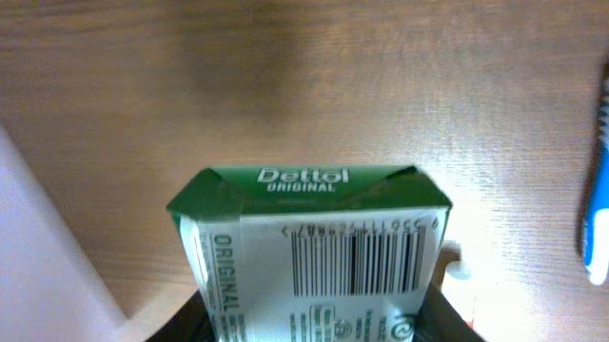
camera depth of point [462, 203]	0.172 metres
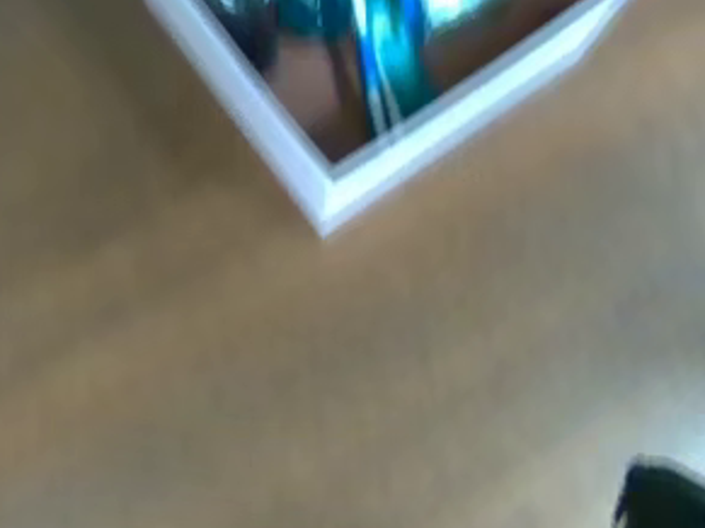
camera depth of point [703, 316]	0.463 metres
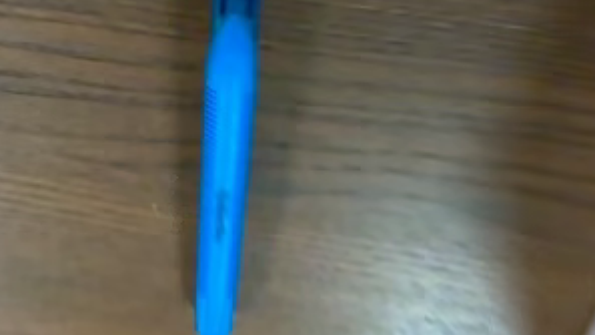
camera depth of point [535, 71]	0.156 metres
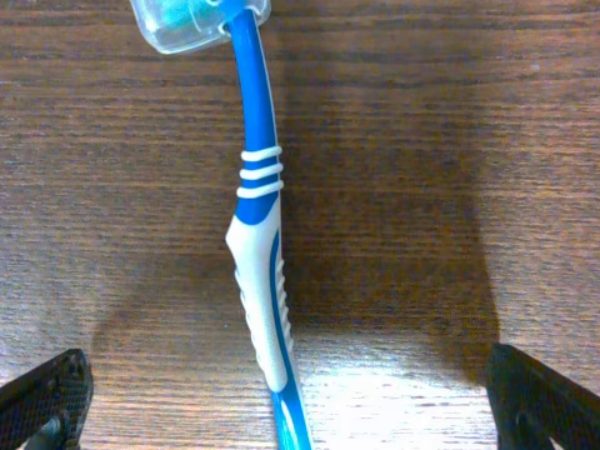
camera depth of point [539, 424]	0.079 metres
